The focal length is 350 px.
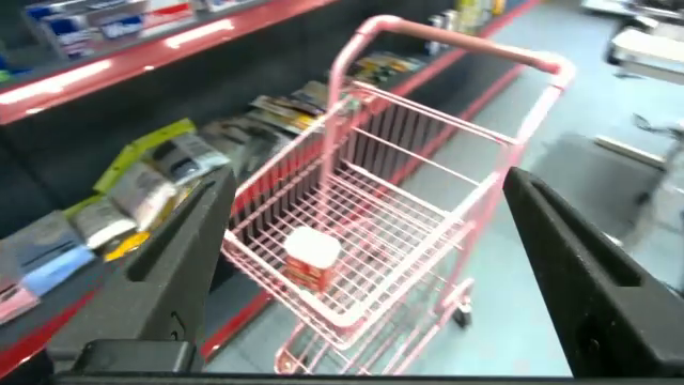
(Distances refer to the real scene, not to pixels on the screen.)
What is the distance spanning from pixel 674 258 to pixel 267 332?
1560mm

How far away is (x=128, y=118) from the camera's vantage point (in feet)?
2.994

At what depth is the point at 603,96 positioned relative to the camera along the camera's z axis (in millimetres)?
2161

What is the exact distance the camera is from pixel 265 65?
3.775 feet

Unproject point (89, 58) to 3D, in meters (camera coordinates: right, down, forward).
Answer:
(-0.399, -0.225, 0.568)

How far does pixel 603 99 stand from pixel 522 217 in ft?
8.675

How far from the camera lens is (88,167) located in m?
0.900

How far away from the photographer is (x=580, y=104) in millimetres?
2110

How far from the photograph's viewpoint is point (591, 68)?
239.1cm

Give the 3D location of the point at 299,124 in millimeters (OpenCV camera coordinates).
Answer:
(-115, -226, 1108)

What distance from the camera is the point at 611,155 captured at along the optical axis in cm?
178.2

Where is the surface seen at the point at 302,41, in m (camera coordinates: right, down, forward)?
(-0.116, -0.540, 1.218)

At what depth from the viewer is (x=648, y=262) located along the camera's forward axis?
4.324 feet

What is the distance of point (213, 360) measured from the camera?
1137mm

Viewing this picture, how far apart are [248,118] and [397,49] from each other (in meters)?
0.725

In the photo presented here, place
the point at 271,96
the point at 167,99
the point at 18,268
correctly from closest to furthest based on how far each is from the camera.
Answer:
the point at 18,268 → the point at 167,99 → the point at 271,96

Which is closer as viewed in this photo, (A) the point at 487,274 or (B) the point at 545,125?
(A) the point at 487,274

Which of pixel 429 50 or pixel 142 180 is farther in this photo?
pixel 429 50

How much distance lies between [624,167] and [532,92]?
708 mm

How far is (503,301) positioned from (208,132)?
3.782 ft

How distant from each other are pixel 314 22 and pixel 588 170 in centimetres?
147.9

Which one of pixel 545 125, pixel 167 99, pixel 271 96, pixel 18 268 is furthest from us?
pixel 545 125

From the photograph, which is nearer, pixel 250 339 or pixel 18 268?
pixel 18 268
